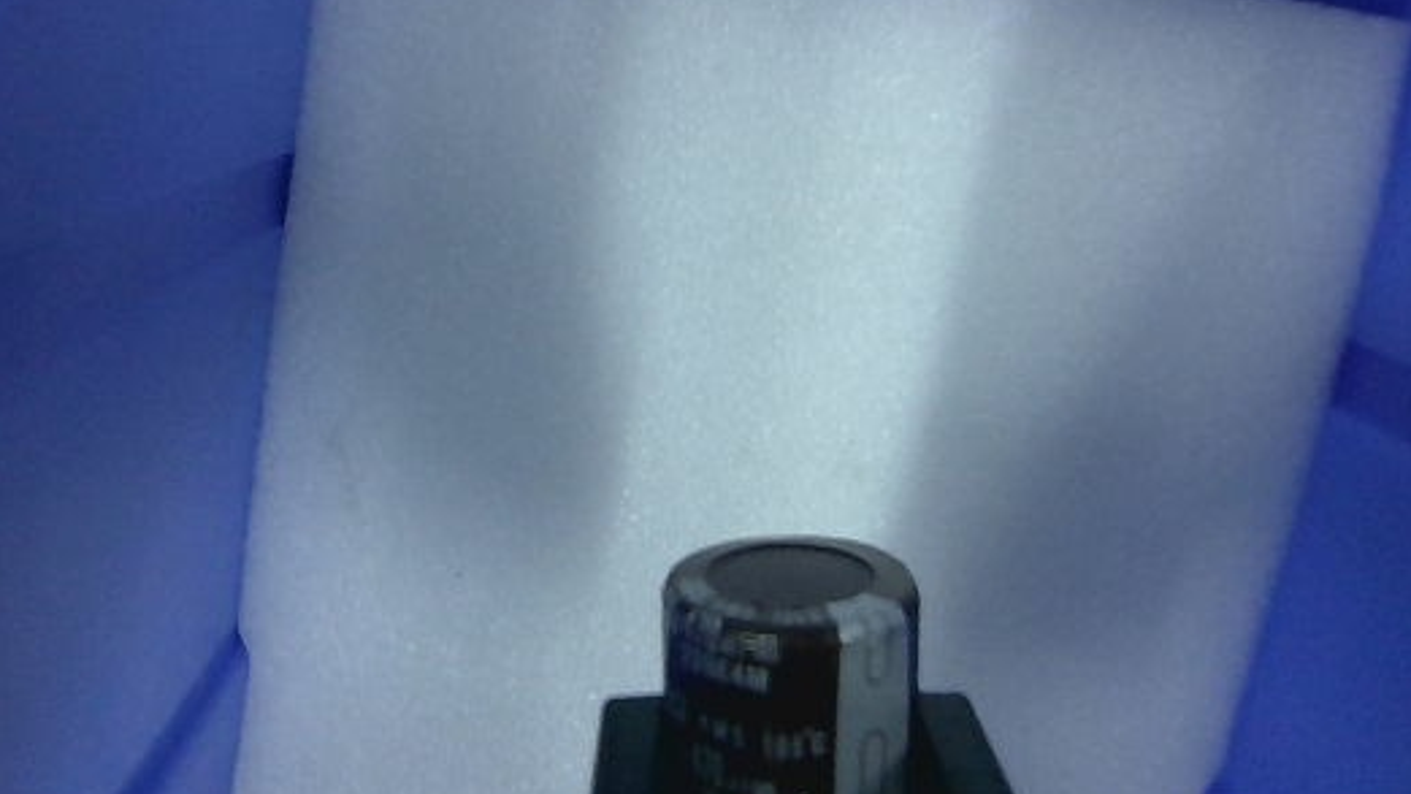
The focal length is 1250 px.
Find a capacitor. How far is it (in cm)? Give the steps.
Position in the image: (789, 632)
Endpoints: (667, 747), (905, 747)
Size in the image = 905 - 667 = 238 px
Actual size ≈ 2.8 cm
Depth = focal length · actual size / size in the image = 1250 · 2.8 / 238 = 14.7 cm
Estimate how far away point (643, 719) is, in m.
0.156
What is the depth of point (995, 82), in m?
0.241
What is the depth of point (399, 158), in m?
0.236
